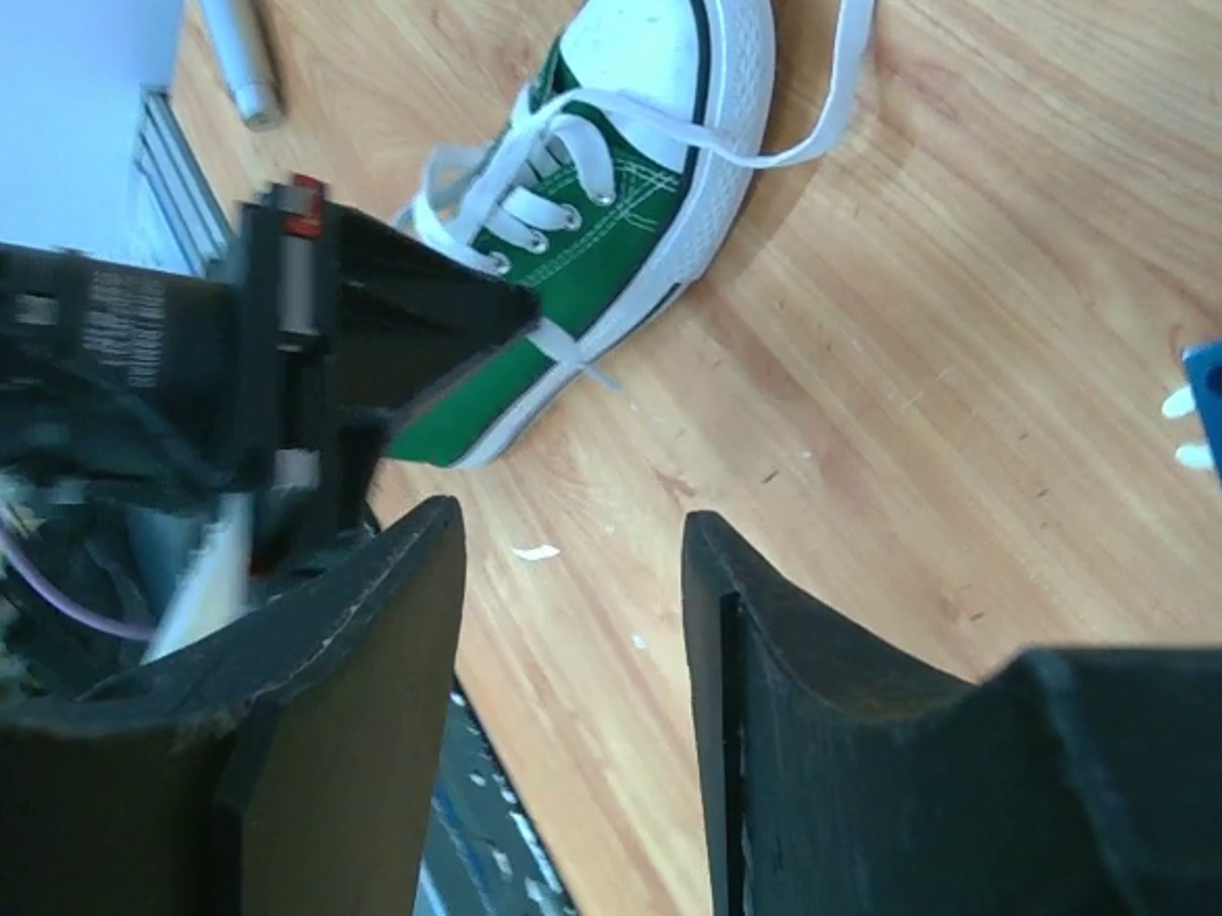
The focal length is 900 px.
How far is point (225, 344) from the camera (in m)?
0.218
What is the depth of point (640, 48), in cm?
27.2
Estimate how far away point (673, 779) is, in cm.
35.8
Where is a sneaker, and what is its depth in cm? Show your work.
Position in the image: (586, 209)
Opposite edges: (532, 81), (709, 260)
Span in the image = sqrt((709 - 532)^2 + (260 - 81)^2) = 252 px
Real span ≈ 8.5 cm
Distance = focal length * real span / span in the image = 900 * 8.5 / 252 = 30.4 cm
